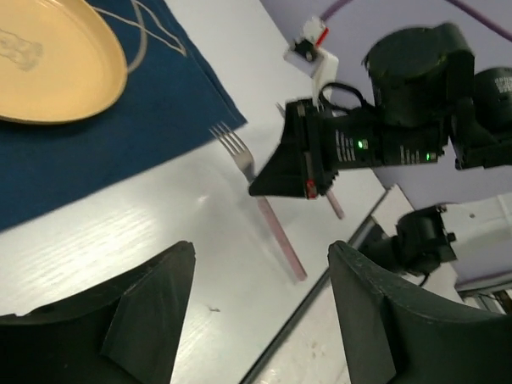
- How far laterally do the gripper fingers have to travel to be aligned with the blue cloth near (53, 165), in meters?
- Left: 0.191 m.
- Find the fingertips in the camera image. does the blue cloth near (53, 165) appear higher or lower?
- Higher.
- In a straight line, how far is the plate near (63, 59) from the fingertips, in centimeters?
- 33.0 cm.
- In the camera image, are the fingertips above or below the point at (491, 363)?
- Above.
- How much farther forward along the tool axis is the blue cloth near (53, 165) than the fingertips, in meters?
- 0.134 m.
